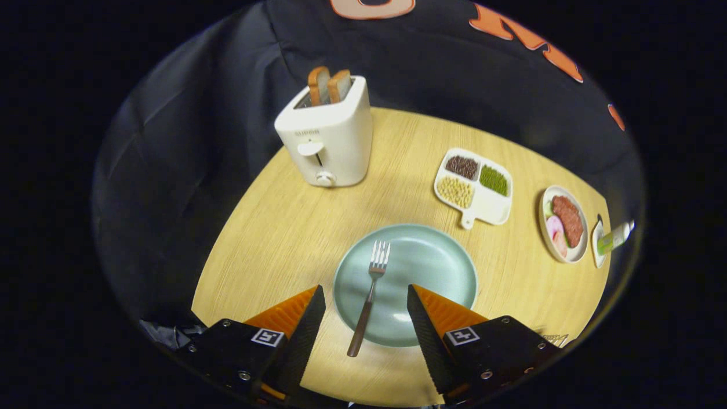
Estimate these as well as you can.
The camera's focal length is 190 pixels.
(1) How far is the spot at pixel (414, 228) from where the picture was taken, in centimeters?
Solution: 26.2 cm
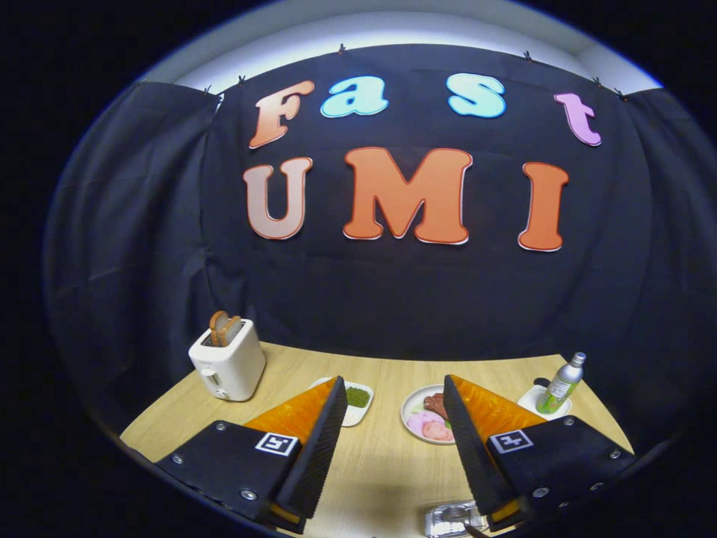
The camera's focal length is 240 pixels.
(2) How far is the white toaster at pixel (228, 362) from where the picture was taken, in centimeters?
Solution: 43.7 cm
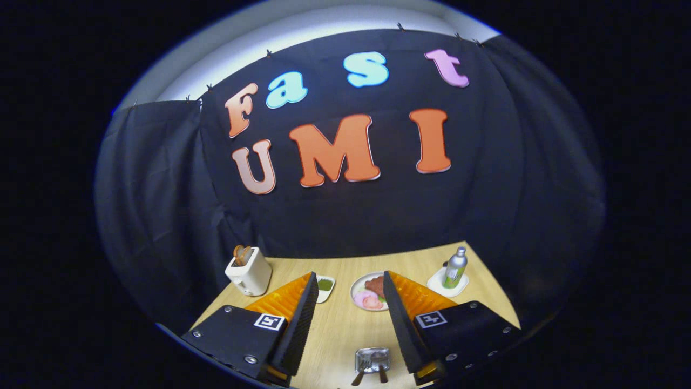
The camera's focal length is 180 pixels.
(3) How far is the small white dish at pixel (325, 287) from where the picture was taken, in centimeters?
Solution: 59.6 cm
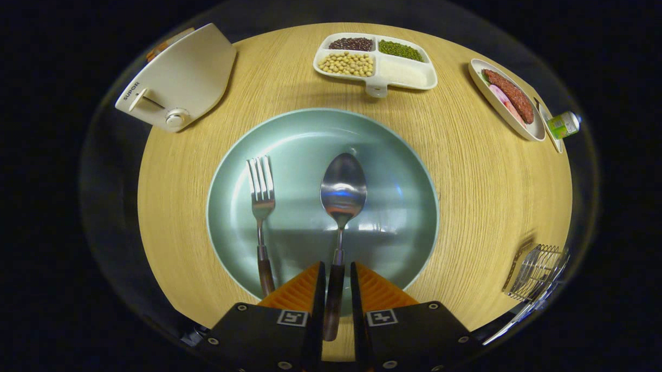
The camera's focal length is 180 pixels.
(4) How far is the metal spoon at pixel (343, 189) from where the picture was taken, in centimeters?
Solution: 14.7 cm
